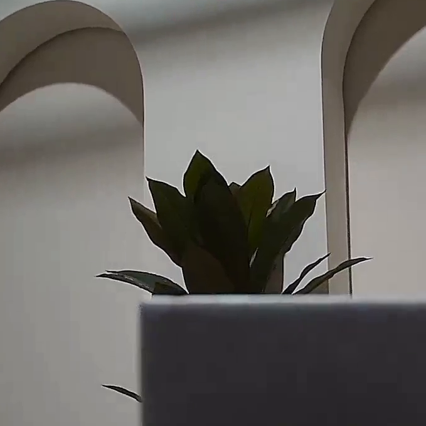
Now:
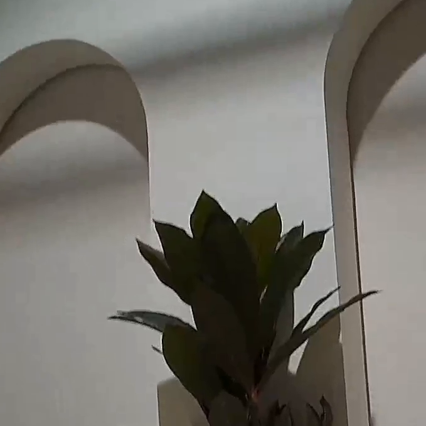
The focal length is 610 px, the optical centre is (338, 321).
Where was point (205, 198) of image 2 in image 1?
[199, 158]
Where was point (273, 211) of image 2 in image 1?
[265, 174]
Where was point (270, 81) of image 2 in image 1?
[267, 48]
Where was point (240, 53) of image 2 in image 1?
[239, 20]
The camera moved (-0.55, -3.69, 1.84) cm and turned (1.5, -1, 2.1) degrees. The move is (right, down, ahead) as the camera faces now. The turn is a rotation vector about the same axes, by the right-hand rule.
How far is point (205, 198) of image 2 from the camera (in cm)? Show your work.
In image 1: (199, 158)
Lens distortion: small
Without the rotation = (199, 158) rotated by (-1.5, 1, -2.1) degrees = (205, 181)
Parallax in y = 181 - 198 = -17 px
Pixels from centre = 181 - 321 = -140 px
Depth = (focal length * move down - pixels from centre * move ahead) / parallax = (610 * (-3.69) - (-140) * 1.84) / (-17) = (-2250.9 - (-257.6)) / (-17) = -1993.3 / (-17) = 117.3 cm
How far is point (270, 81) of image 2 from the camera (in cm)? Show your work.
In image 1: (267, 48)
Lens distortion: too large to triangulate
Depth by eye: about 148.7 cm
